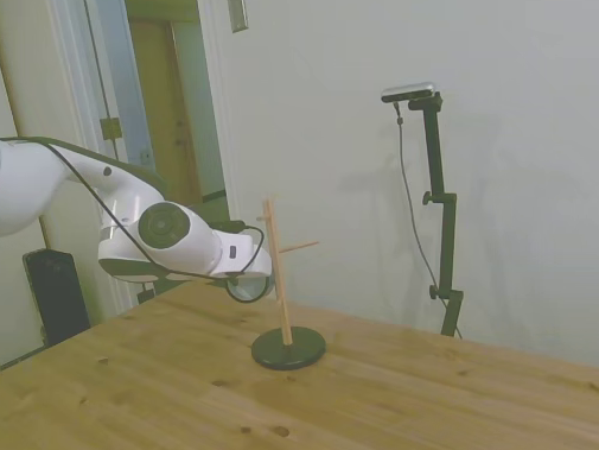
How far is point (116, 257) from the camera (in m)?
0.676
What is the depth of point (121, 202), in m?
0.703
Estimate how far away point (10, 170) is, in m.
0.504
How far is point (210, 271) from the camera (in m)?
0.740
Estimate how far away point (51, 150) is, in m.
0.580
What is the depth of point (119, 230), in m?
0.679
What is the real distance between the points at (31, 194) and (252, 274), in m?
0.406
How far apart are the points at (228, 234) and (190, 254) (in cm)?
12.3
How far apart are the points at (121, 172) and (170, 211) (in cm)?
11.2
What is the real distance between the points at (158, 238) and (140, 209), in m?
0.093
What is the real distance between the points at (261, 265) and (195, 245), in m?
0.166
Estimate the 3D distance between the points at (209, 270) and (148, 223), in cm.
14.0
